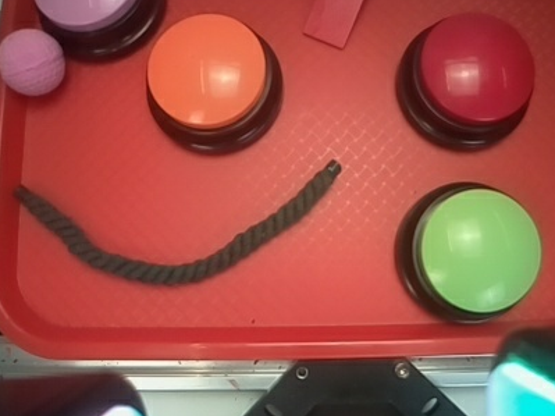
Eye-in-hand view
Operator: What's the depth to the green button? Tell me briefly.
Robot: 26.0 cm, roughly.
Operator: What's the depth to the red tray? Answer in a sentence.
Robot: The red tray sits about 28.8 cm away.
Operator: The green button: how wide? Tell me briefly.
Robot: 7.3 cm
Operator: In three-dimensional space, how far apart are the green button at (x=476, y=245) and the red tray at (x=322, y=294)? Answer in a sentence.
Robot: I'd say 9.7 cm.
